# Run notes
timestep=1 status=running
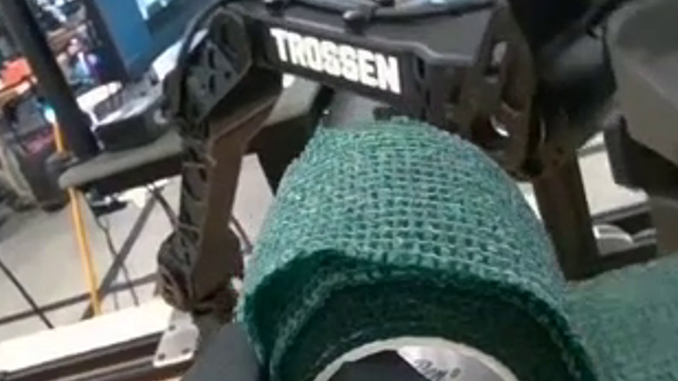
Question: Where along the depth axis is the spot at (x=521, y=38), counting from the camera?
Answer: I'd say 0.271 m.

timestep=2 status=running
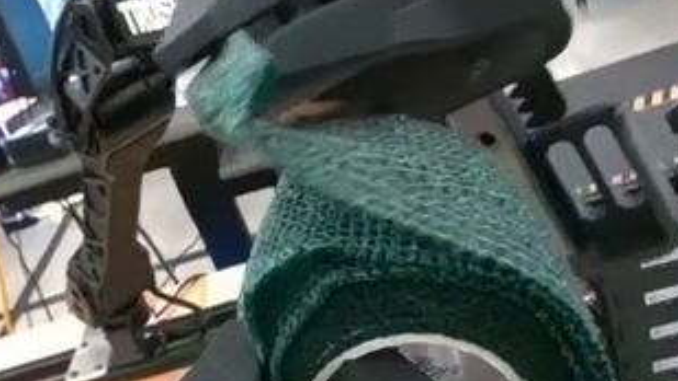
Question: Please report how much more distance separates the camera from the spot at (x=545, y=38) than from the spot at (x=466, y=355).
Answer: Depth difference is 0.062 m.

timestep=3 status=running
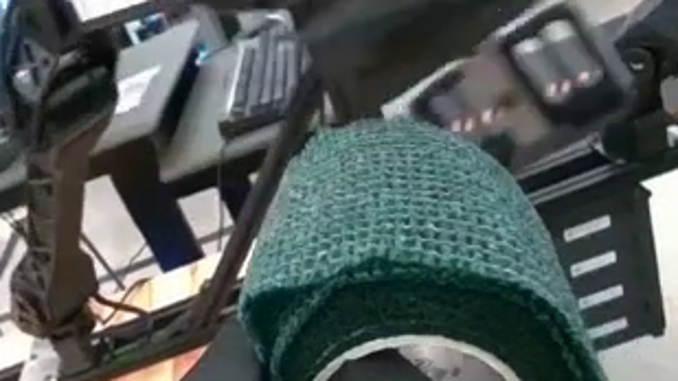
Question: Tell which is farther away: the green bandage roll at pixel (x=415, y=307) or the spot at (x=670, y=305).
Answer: The farther one is the spot at (x=670, y=305).

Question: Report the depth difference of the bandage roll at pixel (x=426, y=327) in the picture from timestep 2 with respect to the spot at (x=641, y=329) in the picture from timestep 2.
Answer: Just about -0.661 m.

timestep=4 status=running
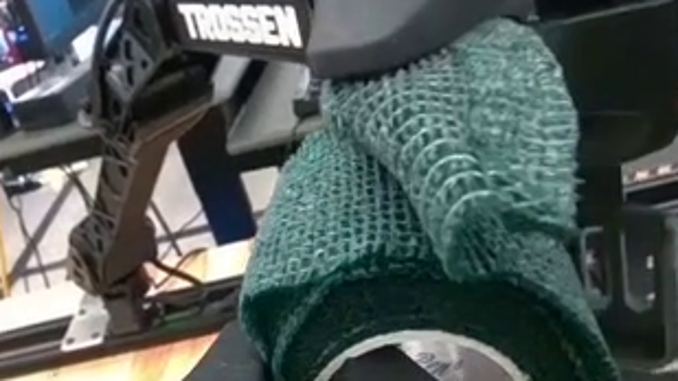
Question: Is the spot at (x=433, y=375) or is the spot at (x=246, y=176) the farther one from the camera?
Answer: I'd go with the spot at (x=246, y=176).

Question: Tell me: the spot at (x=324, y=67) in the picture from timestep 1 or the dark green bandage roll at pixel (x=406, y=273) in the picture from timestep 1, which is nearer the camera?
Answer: The dark green bandage roll at pixel (x=406, y=273) in the picture from timestep 1 is in front.

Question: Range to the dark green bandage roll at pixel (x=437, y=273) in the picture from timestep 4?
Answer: It's 0.089 m away.

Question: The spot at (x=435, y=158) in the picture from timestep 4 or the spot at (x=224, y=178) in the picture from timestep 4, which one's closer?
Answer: The spot at (x=435, y=158) in the picture from timestep 4, by the look of it.

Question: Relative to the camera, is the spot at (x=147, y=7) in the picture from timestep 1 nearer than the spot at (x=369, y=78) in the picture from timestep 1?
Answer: Nope.

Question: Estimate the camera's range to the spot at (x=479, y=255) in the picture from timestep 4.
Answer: Roughly 0.087 m.

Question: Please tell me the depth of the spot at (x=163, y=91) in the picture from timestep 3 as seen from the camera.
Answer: It's roughly 1.148 m from the lens.

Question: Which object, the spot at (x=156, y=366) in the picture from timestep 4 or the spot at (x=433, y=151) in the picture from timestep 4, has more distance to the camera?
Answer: The spot at (x=156, y=366) in the picture from timestep 4 is the more distant one.

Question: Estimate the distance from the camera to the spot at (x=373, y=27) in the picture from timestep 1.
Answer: Close to 0.367 m.

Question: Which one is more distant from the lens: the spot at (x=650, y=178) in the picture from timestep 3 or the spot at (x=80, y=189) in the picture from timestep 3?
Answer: I think the spot at (x=650, y=178) in the picture from timestep 3.

